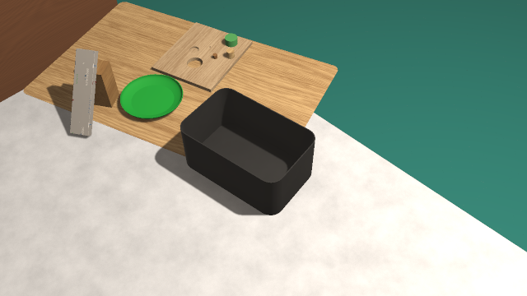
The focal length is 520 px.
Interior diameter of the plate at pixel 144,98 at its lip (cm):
14
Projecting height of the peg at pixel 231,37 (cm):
2
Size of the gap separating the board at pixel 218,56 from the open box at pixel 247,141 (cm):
11
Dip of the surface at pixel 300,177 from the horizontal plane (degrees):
90
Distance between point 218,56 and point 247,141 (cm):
29
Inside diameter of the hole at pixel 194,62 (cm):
4
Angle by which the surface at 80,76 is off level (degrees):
49
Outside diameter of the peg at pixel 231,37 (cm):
3
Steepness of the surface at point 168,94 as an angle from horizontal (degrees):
1
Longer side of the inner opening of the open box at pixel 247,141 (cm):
24
